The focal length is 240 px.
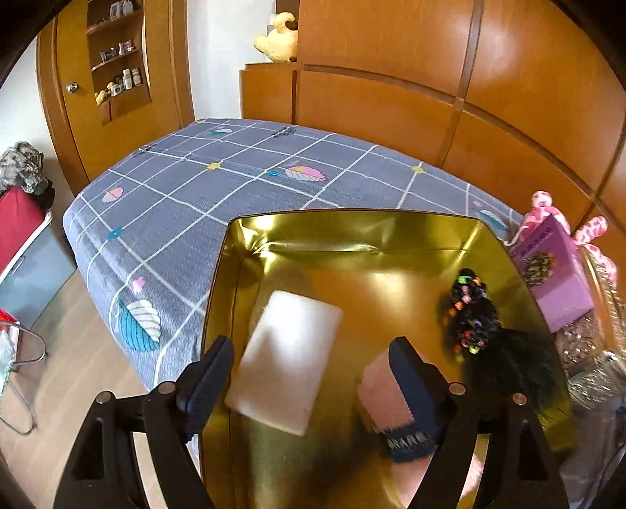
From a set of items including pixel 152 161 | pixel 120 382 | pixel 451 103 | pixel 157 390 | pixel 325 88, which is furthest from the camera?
pixel 120 382

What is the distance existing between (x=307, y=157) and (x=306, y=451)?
42.3 centimetres

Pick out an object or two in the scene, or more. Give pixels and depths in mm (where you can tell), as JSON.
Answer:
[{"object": "grey checked bedsheet", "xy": [219, 184], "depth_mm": 334}, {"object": "white rectangular foam block", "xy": [288, 358], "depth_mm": 156}, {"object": "dark band", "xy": [408, 445]}, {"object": "shiny gold metal tray", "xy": [352, 231], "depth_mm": 233}, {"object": "purple box", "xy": [556, 270]}]

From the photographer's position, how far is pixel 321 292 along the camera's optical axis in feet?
0.712

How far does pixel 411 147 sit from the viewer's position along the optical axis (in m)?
0.450

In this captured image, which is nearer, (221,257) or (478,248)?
(221,257)

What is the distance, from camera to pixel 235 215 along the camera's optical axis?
0.286 meters

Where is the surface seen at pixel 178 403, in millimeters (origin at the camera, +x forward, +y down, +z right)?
(64, 45, -45)

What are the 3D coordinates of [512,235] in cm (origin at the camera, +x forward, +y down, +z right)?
(29.4, -6.2, 33.6)

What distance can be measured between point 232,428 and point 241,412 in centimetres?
2.1

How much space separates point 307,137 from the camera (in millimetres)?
466

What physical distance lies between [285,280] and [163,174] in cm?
34.9

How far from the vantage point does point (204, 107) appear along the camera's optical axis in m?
1.290

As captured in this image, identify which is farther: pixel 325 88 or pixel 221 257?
pixel 325 88

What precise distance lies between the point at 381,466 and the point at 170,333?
20.1 centimetres

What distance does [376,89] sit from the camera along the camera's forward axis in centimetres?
39.6

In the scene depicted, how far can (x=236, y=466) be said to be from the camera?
4.72 inches

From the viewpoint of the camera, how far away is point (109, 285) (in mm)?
210
